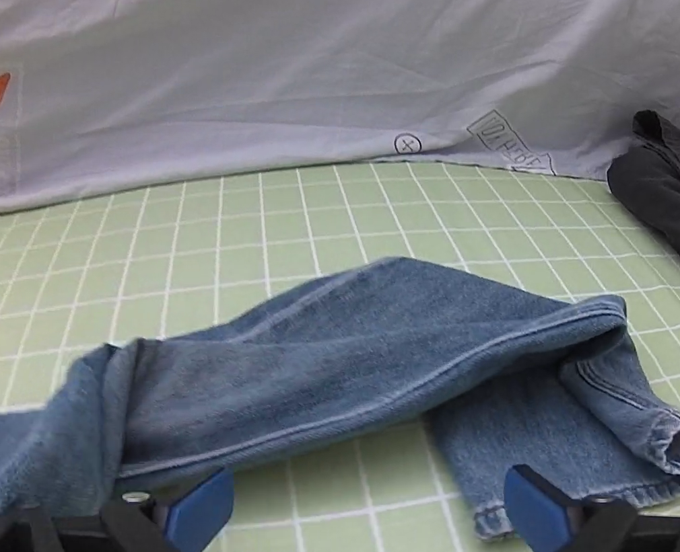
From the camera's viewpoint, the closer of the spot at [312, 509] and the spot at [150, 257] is the spot at [312, 509].
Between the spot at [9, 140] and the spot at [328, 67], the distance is 33.9 centimeters.
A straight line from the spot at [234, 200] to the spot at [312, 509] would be 30.2 centimeters long.
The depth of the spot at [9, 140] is 43.3 centimeters.
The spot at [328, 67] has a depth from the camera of 47.4 centimeters.
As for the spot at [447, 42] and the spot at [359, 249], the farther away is the spot at [447, 42].
